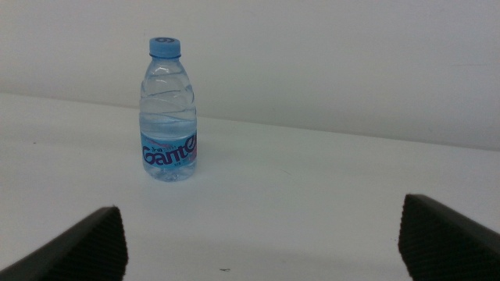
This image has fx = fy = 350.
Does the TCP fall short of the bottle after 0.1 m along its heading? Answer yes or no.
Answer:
yes
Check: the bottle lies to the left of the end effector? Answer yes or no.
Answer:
yes
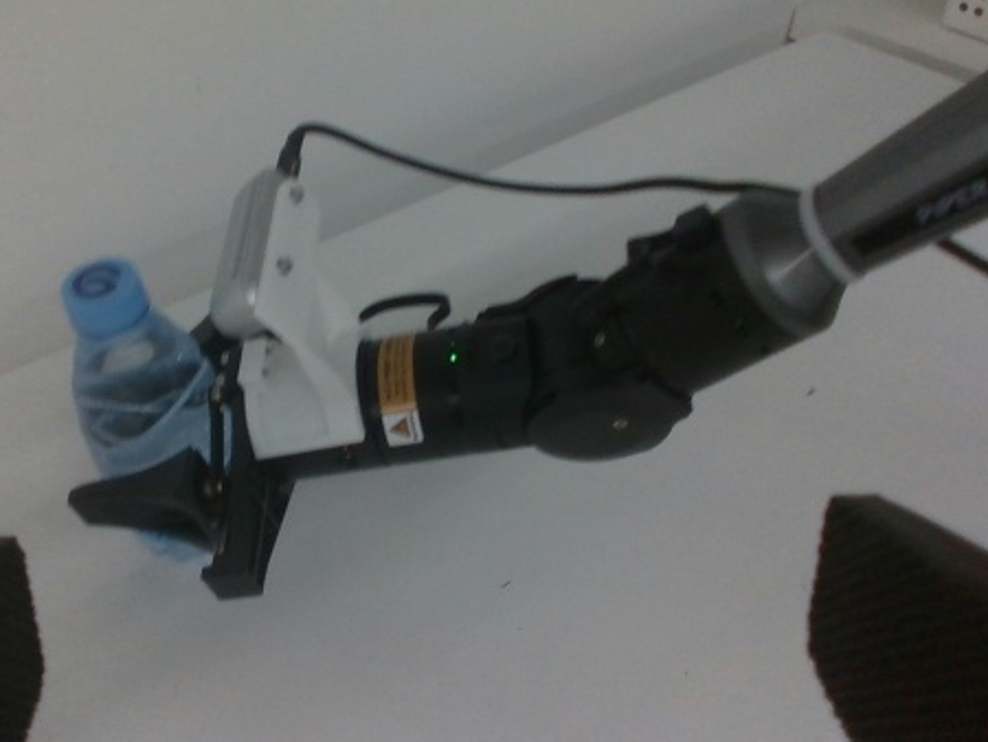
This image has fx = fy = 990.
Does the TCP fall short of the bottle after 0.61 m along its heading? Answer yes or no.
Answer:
no
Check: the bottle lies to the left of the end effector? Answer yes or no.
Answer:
yes
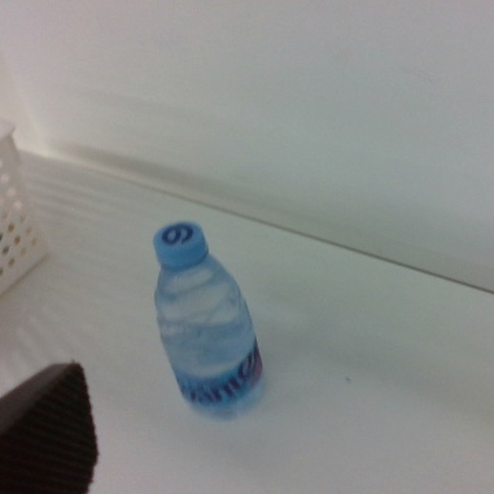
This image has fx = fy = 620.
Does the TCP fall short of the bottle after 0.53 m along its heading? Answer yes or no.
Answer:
no
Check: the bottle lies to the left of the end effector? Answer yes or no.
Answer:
yes
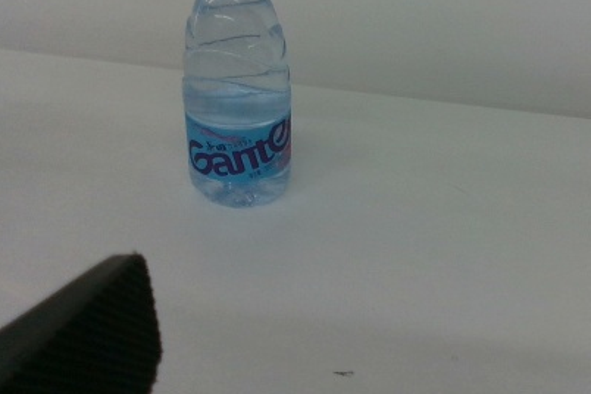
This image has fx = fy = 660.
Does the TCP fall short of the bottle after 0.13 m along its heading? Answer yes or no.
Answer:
yes
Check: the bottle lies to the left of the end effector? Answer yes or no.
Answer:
yes
